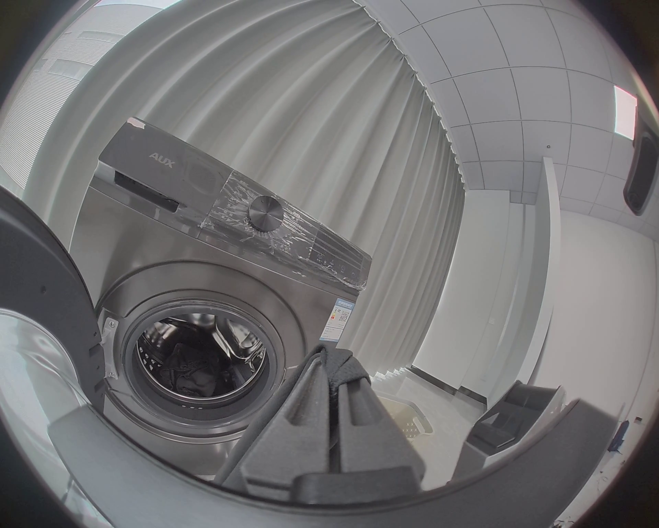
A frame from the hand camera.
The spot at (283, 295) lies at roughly 13.0 in from the camera.
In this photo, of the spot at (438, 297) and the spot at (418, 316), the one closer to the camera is the spot at (418, 316).
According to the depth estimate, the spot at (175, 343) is 17.2 in from the camera.
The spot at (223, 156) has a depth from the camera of 21.7 in.
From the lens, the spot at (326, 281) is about 14.8 in away.
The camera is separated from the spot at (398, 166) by 44.2 in.
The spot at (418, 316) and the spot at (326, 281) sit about 72.6 in from each other.
